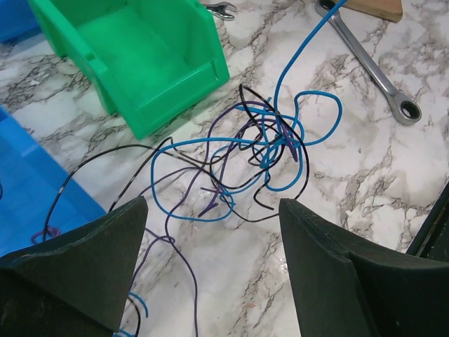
Suppose a robot drags the blue bin at (31,177) a little to the left. Relative to the image, is that toward the centre or away from the centre?
Away from the centre
If the robot shifts sideways to the camera's right, does it go toward or away from the blue bin at (31,177)?
Away from
